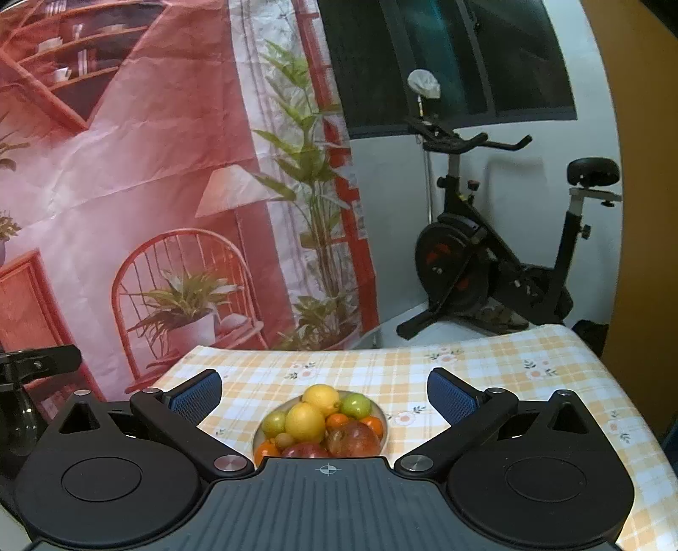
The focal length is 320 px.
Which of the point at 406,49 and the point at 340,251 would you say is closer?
the point at 340,251

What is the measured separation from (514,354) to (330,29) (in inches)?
76.39

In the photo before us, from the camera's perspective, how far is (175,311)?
0.78 meters

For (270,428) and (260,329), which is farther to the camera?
(260,329)

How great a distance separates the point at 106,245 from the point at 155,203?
16.3cm

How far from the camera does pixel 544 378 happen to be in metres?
0.41

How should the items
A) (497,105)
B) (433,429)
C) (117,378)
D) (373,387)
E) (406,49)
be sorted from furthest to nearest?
(406,49)
(497,105)
(117,378)
(373,387)
(433,429)

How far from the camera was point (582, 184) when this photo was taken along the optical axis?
2.329 ft

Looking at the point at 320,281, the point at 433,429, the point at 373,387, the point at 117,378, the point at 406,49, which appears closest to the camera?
the point at 433,429

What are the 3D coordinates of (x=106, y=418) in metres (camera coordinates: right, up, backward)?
(-0.057, -0.032, -0.064)

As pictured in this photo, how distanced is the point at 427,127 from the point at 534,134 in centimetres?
49.7

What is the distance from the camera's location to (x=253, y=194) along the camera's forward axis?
2.830ft

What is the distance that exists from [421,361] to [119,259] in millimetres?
720

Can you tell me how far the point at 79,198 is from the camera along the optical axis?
1.831 feet

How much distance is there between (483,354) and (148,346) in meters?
0.79

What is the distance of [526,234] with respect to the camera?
1.25 meters

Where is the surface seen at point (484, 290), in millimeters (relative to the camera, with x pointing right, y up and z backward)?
(716, 26, -1295)

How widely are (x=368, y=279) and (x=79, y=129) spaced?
1088mm

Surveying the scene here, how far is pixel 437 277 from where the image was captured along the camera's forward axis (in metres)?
1.51

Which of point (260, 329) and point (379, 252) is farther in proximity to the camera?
point (379, 252)

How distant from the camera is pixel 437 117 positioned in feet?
5.01

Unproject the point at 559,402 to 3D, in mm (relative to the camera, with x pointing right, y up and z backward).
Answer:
(69, -31, -70)

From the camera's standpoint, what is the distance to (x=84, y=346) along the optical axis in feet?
2.03
